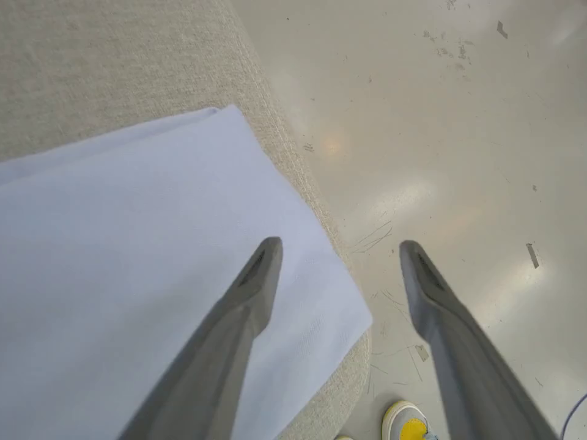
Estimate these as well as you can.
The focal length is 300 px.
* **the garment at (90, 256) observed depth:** 147 mm
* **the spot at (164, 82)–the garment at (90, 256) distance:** 98 mm
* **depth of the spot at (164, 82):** 172 mm
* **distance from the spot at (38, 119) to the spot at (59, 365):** 110 mm
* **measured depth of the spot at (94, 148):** 152 mm
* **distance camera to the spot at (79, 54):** 156 mm
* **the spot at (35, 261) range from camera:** 138 mm
